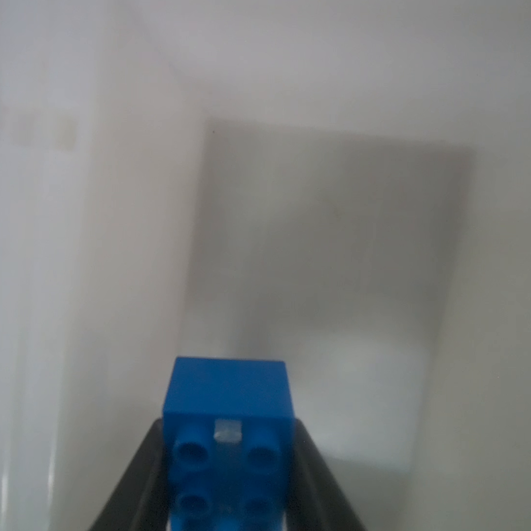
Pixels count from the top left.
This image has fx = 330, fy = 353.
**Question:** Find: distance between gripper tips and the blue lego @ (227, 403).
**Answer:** 2.2cm

